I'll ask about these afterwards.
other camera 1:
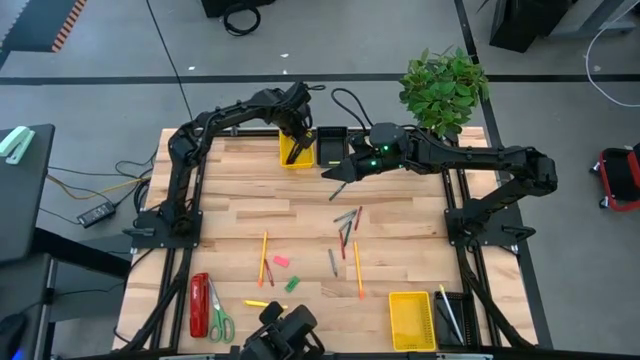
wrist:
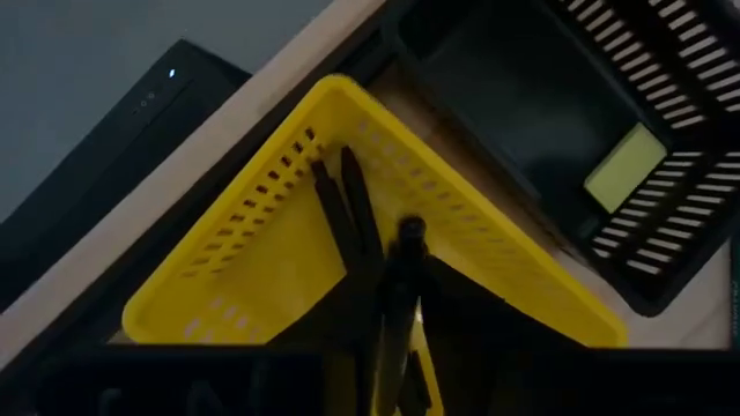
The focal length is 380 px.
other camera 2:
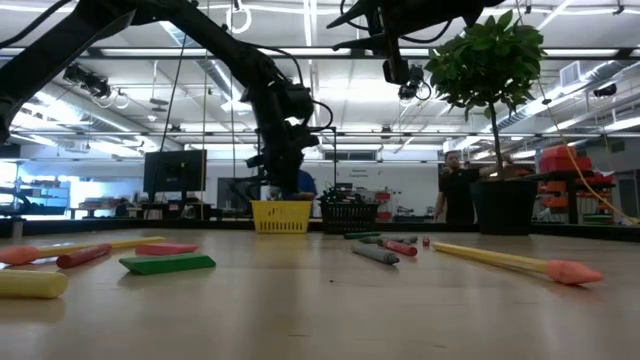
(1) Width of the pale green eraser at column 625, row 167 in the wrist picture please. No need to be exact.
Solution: 2 centimeters.
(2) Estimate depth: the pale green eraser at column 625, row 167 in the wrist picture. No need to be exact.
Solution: 19 centimeters.
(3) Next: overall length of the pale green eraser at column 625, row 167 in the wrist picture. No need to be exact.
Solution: 5 centimeters.
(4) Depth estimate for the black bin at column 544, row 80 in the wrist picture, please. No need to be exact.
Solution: 19 centimeters.
